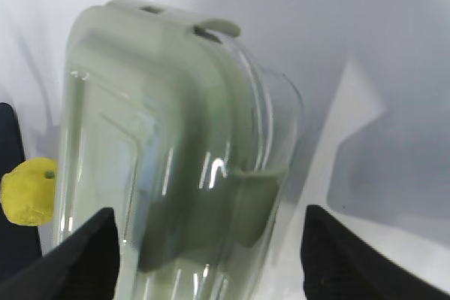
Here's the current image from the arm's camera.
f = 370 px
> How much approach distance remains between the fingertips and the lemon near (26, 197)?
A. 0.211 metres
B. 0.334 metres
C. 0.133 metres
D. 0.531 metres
C. 0.133 metres
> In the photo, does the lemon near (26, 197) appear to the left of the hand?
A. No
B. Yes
B. Yes
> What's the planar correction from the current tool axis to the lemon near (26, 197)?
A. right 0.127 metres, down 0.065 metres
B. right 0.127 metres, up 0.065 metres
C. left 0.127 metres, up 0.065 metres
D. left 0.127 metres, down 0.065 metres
D. left 0.127 metres, down 0.065 metres
